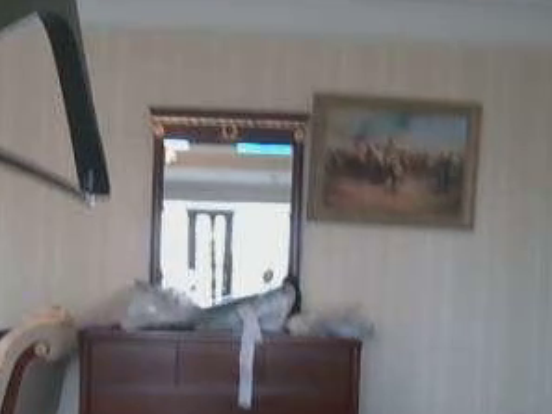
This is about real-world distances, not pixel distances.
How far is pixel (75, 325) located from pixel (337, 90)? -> about 167 centimetres
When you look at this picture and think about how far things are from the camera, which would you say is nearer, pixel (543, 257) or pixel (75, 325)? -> pixel (75, 325)
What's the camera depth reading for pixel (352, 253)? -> about 355 centimetres
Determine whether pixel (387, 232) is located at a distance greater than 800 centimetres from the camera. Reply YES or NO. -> NO
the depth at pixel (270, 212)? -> about 351 centimetres
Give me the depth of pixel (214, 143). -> about 353 centimetres
